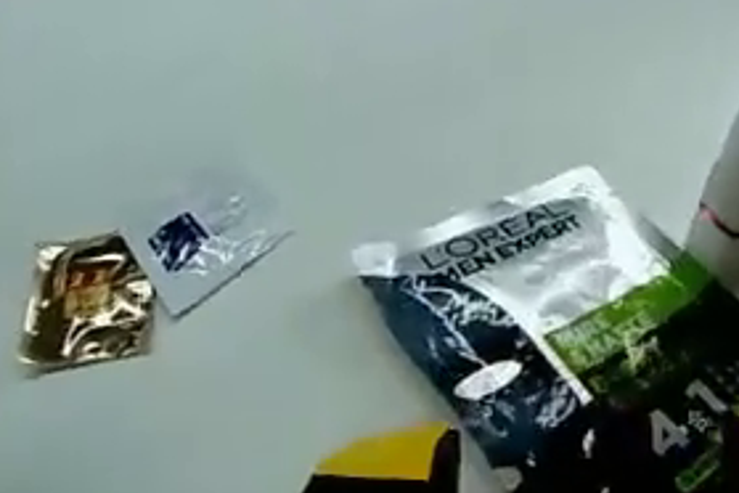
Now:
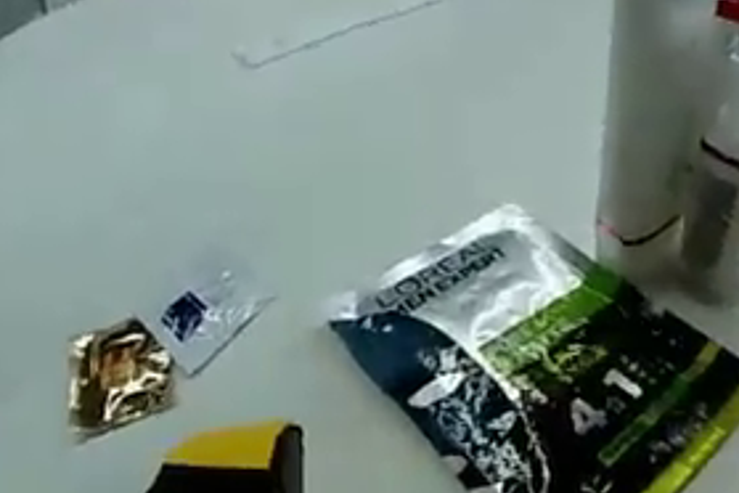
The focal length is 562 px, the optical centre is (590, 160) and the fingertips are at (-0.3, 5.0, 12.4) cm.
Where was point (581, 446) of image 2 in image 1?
[657, 467]
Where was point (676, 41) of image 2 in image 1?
out of view
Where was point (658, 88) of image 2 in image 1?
out of view
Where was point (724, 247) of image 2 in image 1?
out of view
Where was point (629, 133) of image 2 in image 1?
out of view
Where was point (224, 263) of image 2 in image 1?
[233, 186]
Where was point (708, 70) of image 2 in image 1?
out of view
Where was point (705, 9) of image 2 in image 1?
out of view
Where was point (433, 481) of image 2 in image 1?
[479, 492]
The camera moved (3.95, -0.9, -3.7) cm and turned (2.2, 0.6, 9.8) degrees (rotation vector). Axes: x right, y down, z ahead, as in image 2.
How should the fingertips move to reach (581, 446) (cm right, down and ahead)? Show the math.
Match in image 1: (657, 467)
Lens distortion: too large to triangulate
Depth by eye ≈ 18.9 cm
Right of the camera ≈ -0.3 cm
Down from the camera ≈ 10.6 cm
From the fingertips = (right, down, depth) - fingertips = (-0.3, 10.6, 18.9) - (-0.3, 5.0, 12.4) = (0.0, 5.6, 6.5) cm
Would closing now pinch that exact spot? no
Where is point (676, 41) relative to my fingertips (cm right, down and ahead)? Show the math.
Match in image 1: out of view, so can't triangulate
Depth by eye ≈ 18.8 cm
Right of the camera ≈ 3.0 cm
Down from the camera ≈ -4.1 cm
From the fingertips = (right, down, depth) - fingertips = (3.0, -4.1, 18.8) - (-0.3, 5.0, 12.4) = (3.3, -9.1, 6.4) cm
Would closing now pinch that exact spot? no
